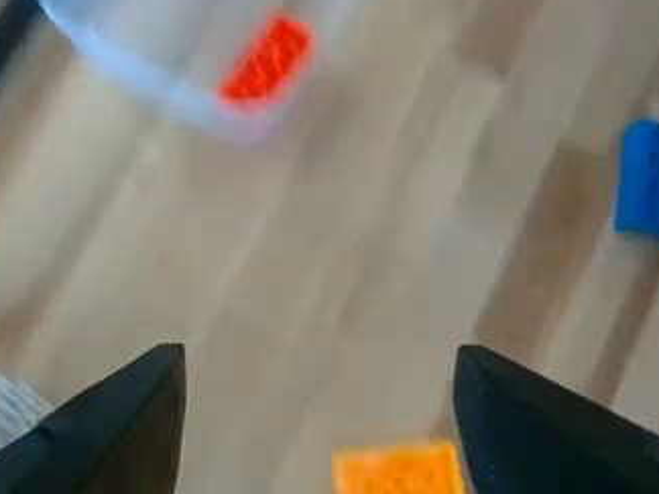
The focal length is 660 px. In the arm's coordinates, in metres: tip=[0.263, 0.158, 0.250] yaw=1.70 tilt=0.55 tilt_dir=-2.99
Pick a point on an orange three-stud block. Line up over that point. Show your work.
Orange three-stud block: at (395, 480)
Going straight down, the gripper lands at: (300, 393)
Gap right in the image ≈ 0.048 m
Gap up in the image ≈ -0.045 m
Image right, in the arm's axes = (cos(yaw), sin(yaw)) = (cos(1.70), sin(1.70)) = (-0.129, 0.992)
Image up, in the arm's axes = (-sin(yaw), cos(yaw)) = (-0.992, -0.129)
Move = gap right × image right + gap up × image up = 0.048 × (-0.129, 0.992) + (-0.045) × (-0.992, -0.129) = (0.038, 0.053) m
New position = tip + move = (0.263, 0.158) + (0.038, 0.053) = (0.301, 0.211) m
Distance to move = √(0.038² + 0.053²) = 0.065 m
Lined up before moving (within 0.02 m)? 0.065 ≥ 0.02, so no
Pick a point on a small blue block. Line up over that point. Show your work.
Small blue block: at (657, 157)
Going straight down, the gripper lands at: (300, 393)
Gap right in the image ≈ 0.202 m
Gap up in the image ≈ 0.129 m
Image right, in the arm's axes = (cos(yaw), sin(yaw)) = (cos(1.70), sin(1.70)) = (-0.129, 0.992)
Image up, in the arm's axes = (-sin(yaw), cos(yaw)) = (-0.992, -0.129)
Move = gap right × image right + gap up × image up = 0.202 × (-0.129, 0.992) + 0.129 × (-0.992, -0.129) = (-0.154, 0.184) m
New position = tip + move = (0.263, 0.158) + (-0.154, 0.184) = (0.109, 0.342) m
Distance to move = √((-0.154)² + 0.184²) = 0.240 m
Lined up before moving (within 0.02 m)? 0.240 ≥ 0.02, so no
